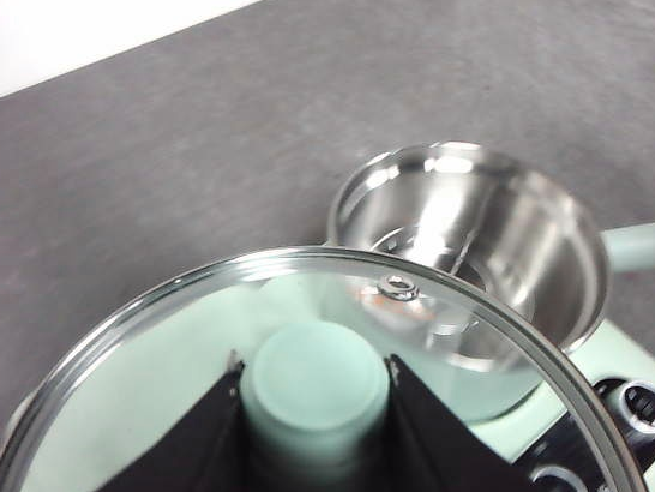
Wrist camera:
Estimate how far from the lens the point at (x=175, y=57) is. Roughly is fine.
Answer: 0.61 meters
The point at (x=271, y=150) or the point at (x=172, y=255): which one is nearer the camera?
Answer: the point at (x=172, y=255)
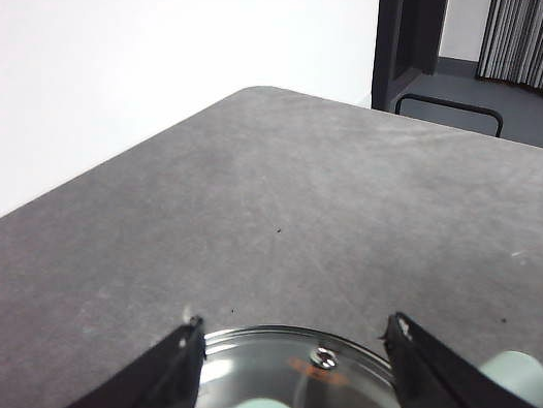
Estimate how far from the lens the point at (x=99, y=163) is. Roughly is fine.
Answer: 0.66 meters
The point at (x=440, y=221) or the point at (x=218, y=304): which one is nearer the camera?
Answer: the point at (x=218, y=304)
